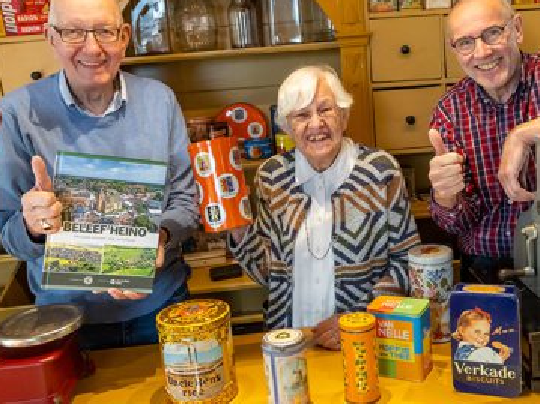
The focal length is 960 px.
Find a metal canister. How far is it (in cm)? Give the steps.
Pixel: (433, 284)
Opposite edges: (427, 244), (442, 341)
Size in the image = sqrt((442 - 427)^2 + (341 - 244)^2) = 98 px
True size: about 21.9 cm
Distance from the camera = focal length * true size / size in the image = 960 * 21.9 / 98 = 214.5 cm
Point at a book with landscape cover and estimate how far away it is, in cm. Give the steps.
Pixel: (106, 223)
Opposite edges: (91, 289), (119, 158)
Size in the image = sqrt((119 - 91)^2 + (289 - 158)^2) = 134 px
True size: about 28.5 cm
Distance from the camera = focal length * true size / size in the image = 960 * 28.5 / 134 = 204.2 cm
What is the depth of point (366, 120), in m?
3.667
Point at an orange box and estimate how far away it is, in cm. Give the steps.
Pixel: (220, 183)
Opposite edges: (212, 138), (227, 229)
Size in the image = sqrt((227 - 212)^2 + (229 - 138)^2) = 92 px
True size: about 19.8 cm
Distance from the camera = focal length * true size / size in the image = 960 * 19.8 / 92 = 206.6 cm
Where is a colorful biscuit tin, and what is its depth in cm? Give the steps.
Pixel: (402, 337)
Opposite edges: (394, 296), (412, 380)
Size in the image = sqrt((412 - 394)^2 + (380 - 296)^2) = 86 px
True size: about 18.1 cm
Distance from the camera = focal length * true size / size in the image = 960 * 18.1 / 86 = 202.0 cm
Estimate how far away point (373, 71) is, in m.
3.634
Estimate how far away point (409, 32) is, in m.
3.612
